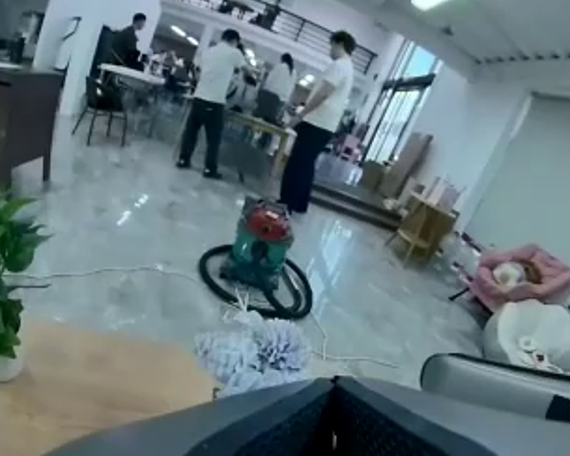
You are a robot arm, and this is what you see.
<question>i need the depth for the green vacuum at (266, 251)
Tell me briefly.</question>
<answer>It's 1.49 m away.</answer>
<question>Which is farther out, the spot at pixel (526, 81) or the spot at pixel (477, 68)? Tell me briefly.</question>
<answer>The spot at pixel (477, 68) is further away.</answer>
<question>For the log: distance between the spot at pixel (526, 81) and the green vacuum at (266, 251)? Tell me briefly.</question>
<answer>approx 3.57 m</answer>
